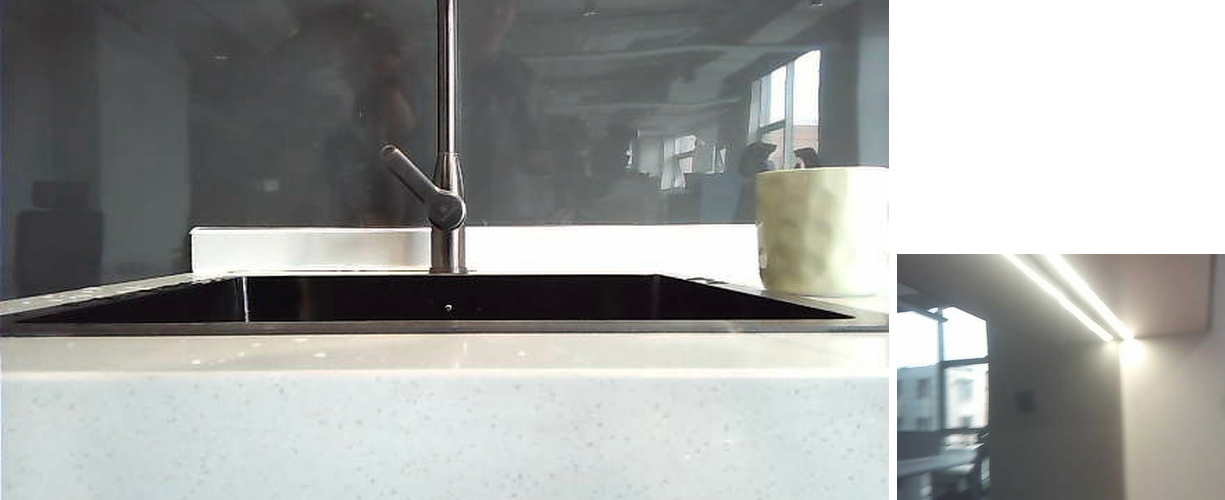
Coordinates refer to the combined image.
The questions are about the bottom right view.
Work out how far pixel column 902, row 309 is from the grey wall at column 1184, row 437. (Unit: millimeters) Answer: 1123mm
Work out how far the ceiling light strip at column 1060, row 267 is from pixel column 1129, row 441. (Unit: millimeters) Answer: 841mm
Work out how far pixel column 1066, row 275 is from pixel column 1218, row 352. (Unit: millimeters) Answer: 758mm
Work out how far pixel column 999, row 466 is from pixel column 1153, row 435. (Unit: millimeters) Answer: 883mm
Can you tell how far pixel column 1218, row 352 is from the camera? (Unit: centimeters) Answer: 130.3cm
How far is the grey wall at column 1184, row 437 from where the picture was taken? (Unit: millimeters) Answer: 1333mm
